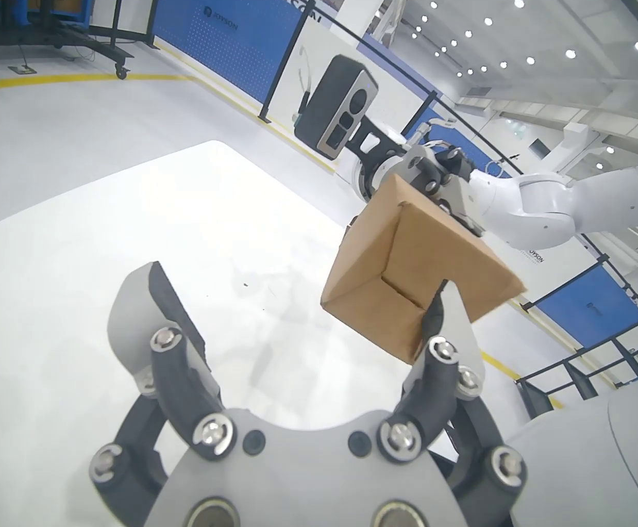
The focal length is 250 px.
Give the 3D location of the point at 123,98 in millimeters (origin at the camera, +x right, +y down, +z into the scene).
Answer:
(-1356, -1152, 1582)

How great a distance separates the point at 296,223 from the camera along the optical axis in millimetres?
546

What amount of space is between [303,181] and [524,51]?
529.1 cm

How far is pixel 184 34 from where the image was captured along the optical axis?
2.426 meters

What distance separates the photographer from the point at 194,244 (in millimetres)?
350

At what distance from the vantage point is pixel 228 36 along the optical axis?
2.368m

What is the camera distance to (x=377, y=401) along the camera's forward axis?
35.9 cm

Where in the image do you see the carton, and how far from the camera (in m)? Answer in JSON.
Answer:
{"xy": [422, 261], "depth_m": 0.129}

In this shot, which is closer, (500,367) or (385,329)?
(385,329)

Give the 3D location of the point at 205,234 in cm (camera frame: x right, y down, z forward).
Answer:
(-17.6, -4.4, 37.5)

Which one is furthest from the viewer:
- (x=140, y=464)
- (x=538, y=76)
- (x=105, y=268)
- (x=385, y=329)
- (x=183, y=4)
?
(x=538, y=76)

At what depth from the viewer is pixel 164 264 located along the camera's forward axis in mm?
303

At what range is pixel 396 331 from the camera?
155 millimetres

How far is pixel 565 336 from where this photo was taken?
3.253 meters

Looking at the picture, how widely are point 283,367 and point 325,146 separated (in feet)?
0.834

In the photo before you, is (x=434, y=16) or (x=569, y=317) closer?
(x=569, y=317)

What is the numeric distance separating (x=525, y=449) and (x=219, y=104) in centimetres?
308.3

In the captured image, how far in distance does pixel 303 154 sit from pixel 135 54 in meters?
1.898
